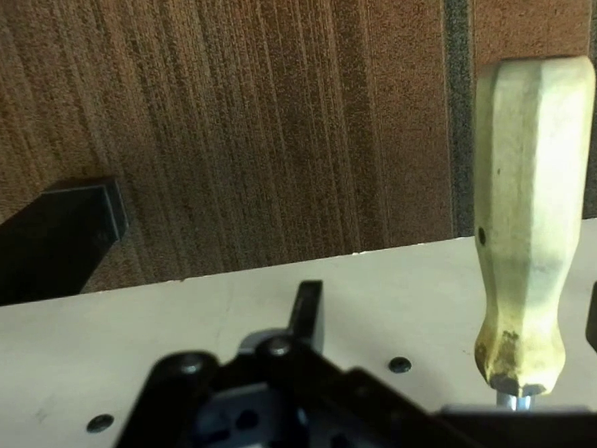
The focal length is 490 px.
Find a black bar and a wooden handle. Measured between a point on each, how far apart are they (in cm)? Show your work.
Black bar: pixel (31, 262), depth ≈ 60.9 cm
Wooden handle: pixel (533, 91), depth ≈ 14.1 cm
Difference across the image ≈ 46.2 cm
Depth difference = 60.9 − 14.1 = 46.8 cm
Distance = √(difference across the image² + depth difference²) = √(46.2² + 46.8²) = 65.8 cm
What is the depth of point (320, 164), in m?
0.99
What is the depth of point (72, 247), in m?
0.71
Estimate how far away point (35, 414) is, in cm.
26.7
